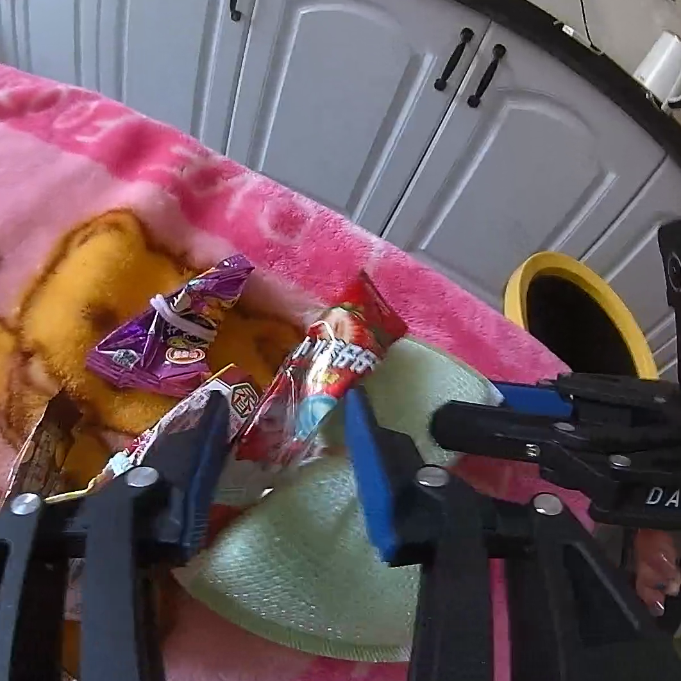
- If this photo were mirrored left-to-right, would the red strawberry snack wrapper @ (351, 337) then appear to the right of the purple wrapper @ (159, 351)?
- No
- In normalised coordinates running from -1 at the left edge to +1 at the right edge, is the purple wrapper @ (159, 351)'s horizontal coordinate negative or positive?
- Negative
